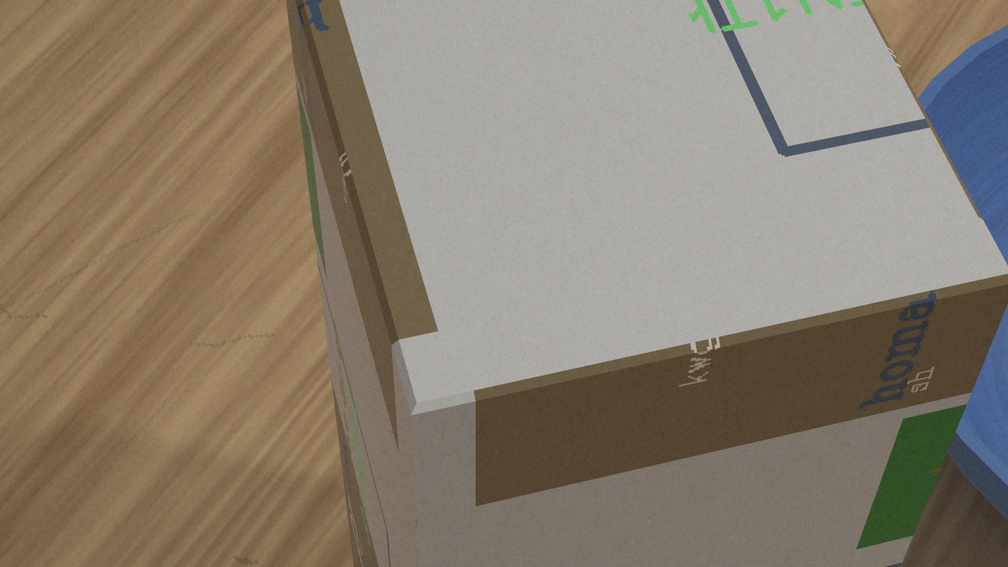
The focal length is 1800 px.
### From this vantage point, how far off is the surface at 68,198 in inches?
17.5 inches

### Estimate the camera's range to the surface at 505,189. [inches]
7.8 inches

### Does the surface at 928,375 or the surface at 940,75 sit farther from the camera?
The surface at 940,75

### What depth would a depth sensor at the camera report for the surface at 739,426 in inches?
7.9 inches

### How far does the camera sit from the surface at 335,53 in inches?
8.3 inches

